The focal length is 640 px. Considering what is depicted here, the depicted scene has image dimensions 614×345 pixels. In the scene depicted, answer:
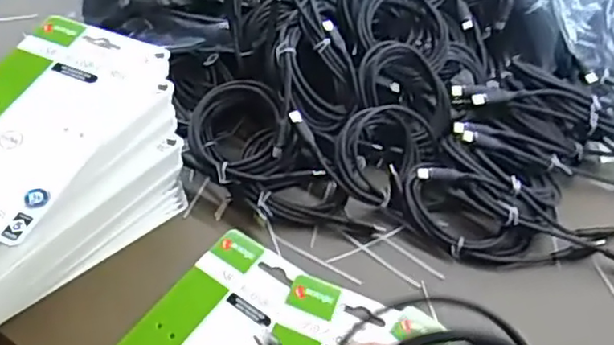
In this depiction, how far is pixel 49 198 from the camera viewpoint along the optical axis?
33.9cm

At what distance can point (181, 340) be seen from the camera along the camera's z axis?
412mm

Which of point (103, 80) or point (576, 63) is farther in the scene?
point (576, 63)

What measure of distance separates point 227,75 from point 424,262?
220mm

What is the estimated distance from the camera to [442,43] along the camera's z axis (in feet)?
1.839

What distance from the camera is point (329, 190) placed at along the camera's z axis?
508mm

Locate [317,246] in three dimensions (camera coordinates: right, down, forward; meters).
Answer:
(0.006, 0.054, 0.481)

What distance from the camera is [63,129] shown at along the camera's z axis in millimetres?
372

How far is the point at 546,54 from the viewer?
1.920ft

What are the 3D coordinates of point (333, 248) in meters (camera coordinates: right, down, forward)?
(0.018, 0.056, 0.480)

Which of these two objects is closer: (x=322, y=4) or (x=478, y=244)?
(x=478, y=244)

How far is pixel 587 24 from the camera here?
1.915 ft

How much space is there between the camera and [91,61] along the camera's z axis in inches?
16.31

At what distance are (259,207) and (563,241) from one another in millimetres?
220

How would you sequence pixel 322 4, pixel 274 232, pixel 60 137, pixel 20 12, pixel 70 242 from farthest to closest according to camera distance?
pixel 20 12
pixel 322 4
pixel 274 232
pixel 70 242
pixel 60 137

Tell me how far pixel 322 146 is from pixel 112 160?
0.530 feet

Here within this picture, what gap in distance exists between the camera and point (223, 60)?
54.7 cm

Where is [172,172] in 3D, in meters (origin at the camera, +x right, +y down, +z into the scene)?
(-0.102, 0.000, 0.474)

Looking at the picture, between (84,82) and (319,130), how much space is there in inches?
7.22

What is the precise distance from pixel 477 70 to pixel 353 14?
0.444 feet

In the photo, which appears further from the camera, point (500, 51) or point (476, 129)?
point (500, 51)

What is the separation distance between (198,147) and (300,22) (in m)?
0.126

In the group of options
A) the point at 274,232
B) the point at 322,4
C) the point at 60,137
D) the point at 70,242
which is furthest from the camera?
the point at 322,4
